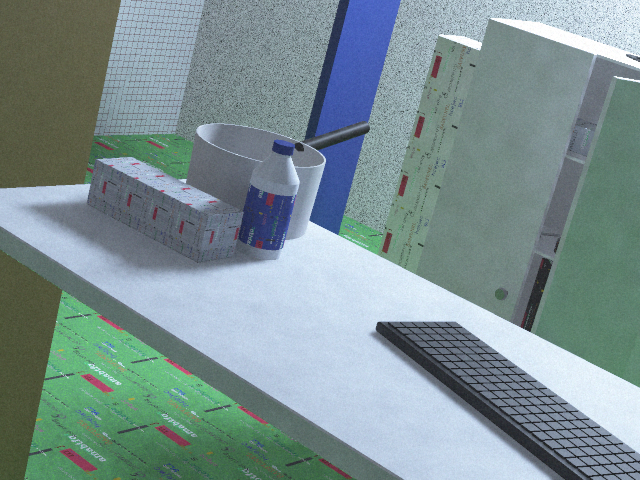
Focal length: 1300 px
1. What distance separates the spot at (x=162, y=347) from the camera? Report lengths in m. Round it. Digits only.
1.5
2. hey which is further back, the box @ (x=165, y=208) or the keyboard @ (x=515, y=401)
box
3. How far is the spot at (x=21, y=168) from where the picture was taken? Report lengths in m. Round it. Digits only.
2.3
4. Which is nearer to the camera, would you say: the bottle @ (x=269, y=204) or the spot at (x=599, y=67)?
bottle @ (x=269, y=204)
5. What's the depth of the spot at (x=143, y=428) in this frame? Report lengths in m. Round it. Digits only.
3.0
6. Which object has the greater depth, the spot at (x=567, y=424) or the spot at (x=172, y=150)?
spot at (x=172, y=150)
